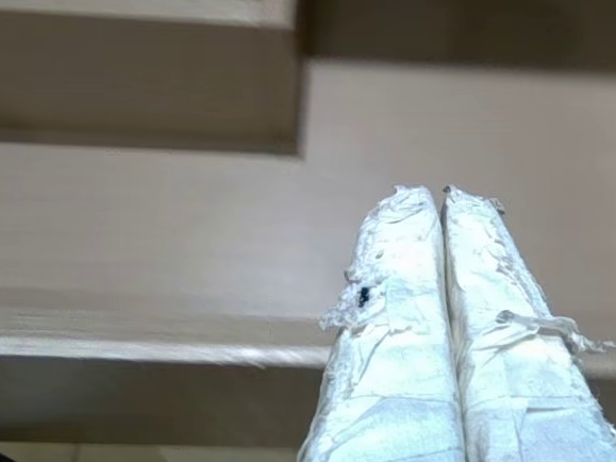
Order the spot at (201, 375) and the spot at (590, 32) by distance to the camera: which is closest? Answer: The spot at (201, 375)
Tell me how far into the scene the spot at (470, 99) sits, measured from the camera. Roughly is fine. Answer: 468 millimeters
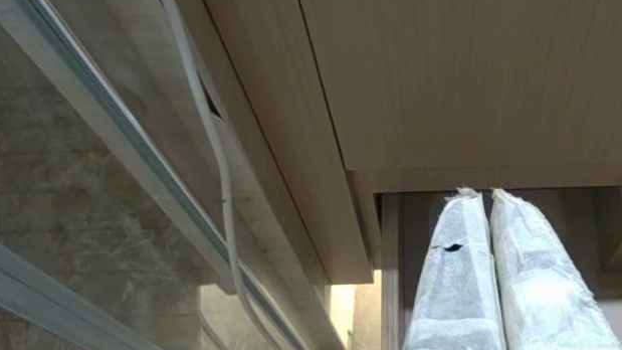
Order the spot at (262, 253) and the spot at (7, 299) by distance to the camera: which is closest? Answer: The spot at (7, 299)
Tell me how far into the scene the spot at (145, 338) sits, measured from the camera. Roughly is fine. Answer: 380 millimeters
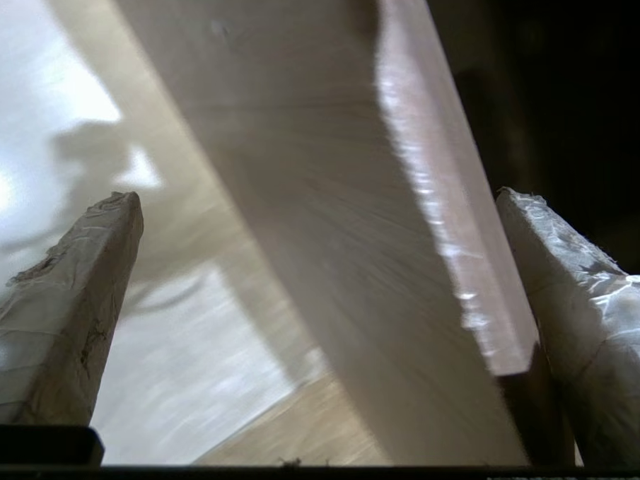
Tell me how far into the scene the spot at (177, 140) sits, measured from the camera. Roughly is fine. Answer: 419 millimeters
